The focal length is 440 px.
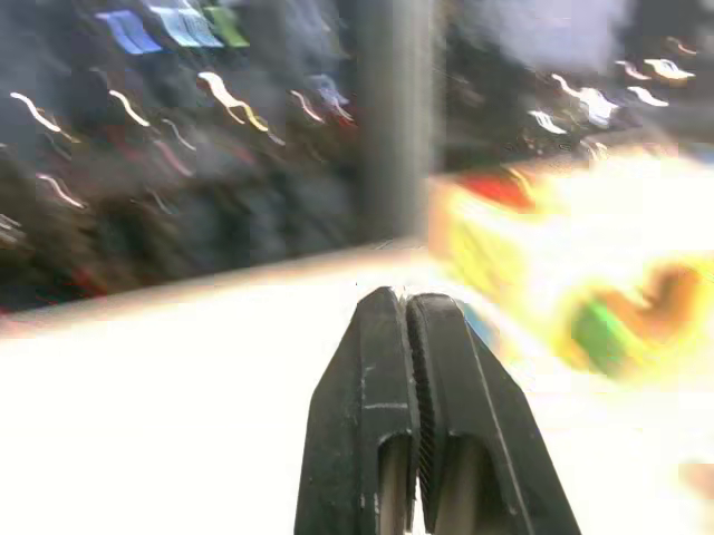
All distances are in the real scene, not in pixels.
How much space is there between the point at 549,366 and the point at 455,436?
0.28 metres

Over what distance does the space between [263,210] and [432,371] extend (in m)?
0.86

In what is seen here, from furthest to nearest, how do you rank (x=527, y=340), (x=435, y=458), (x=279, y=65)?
(x=279, y=65), (x=527, y=340), (x=435, y=458)

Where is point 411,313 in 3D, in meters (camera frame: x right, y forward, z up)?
(0.010, 0.084, -0.008)

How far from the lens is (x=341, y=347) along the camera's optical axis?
78 mm

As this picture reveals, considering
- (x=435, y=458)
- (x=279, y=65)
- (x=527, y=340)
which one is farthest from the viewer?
(x=279, y=65)

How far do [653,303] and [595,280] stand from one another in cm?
5.8

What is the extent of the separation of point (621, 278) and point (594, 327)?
39 millimetres

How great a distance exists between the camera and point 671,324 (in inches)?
12.31

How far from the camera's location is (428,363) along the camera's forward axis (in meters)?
0.07

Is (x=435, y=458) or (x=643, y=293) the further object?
(x=643, y=293)

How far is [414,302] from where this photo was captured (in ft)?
0.28

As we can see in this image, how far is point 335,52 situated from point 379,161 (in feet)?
0.73

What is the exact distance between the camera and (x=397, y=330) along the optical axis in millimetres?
77

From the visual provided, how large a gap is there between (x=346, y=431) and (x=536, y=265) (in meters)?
0.25

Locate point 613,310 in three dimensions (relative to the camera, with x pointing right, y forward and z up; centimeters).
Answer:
(17.7, 30.2, -2.9)

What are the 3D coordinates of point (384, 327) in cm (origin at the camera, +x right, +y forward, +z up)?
(0.5, 7.8, -1.0)

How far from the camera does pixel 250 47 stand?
821 millimetres

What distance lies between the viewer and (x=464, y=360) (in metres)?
0.07

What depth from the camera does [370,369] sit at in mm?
69

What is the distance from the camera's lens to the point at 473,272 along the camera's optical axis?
359mm

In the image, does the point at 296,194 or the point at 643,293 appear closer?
the point at 643,293

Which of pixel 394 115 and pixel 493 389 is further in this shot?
pixel 394 115
